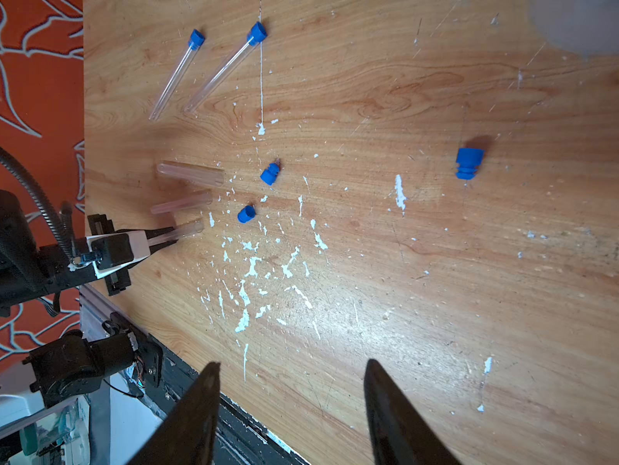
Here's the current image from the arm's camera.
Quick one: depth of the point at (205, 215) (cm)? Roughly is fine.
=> 37 cm
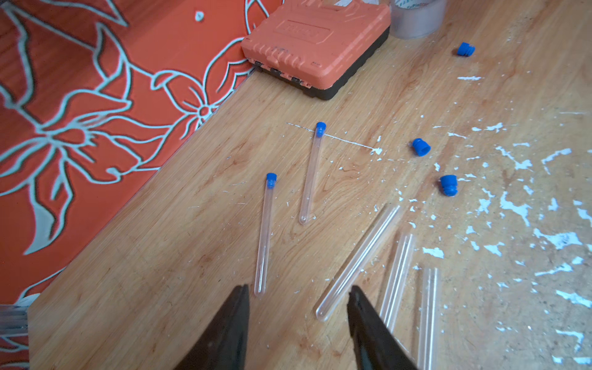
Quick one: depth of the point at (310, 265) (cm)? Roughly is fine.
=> 26 cm
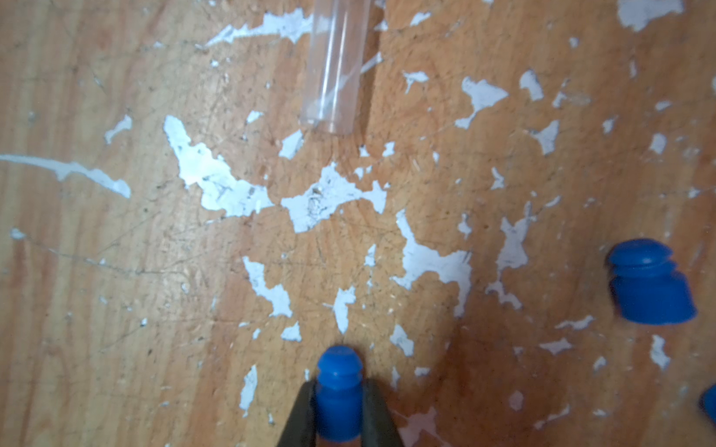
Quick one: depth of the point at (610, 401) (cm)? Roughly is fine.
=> 11 cm
